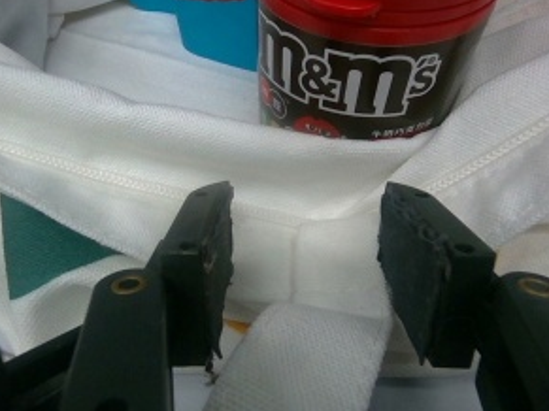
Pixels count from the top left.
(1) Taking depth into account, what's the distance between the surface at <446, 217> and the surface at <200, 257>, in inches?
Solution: 1.9
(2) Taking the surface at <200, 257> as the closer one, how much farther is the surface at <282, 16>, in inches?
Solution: 1.2
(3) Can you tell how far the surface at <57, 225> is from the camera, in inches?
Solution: 4.2
